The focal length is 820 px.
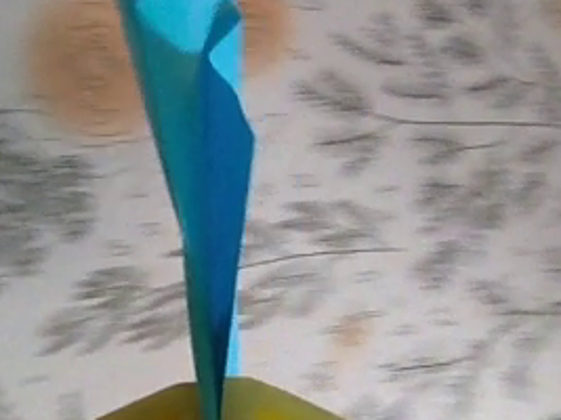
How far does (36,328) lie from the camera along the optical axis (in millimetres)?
211

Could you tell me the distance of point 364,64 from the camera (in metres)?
0.247

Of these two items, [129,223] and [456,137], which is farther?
[456,137]

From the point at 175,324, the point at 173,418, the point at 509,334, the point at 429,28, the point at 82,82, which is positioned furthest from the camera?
the point at 509,334

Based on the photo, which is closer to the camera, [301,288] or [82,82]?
[82,82]

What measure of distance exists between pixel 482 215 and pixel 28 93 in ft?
0.496

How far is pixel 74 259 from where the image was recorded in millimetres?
214

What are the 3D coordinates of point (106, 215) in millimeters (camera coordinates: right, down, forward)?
(-46, 1, 216)

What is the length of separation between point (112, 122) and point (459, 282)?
12.6 centimetres

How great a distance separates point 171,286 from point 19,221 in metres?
0.046

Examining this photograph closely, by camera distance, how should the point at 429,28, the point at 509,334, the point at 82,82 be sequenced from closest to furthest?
the point at 82,82, the point at 429,28, the point at 509,334

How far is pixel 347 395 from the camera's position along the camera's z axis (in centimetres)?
25.9

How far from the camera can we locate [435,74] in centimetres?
26.0

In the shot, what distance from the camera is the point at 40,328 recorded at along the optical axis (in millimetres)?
212

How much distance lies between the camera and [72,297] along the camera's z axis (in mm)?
215

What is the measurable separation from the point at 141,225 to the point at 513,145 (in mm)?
130

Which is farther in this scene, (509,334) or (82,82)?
(509,334)

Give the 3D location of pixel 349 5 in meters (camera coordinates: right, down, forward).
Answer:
(0.021, -0.061, 0.242)

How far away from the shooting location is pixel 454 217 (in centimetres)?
27.0

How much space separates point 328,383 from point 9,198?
0.112 m

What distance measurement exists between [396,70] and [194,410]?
0.184 metres

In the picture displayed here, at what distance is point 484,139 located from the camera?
0.272 metres

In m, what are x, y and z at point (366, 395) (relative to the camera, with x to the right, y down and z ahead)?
(0.026, 0.056, 0.262)
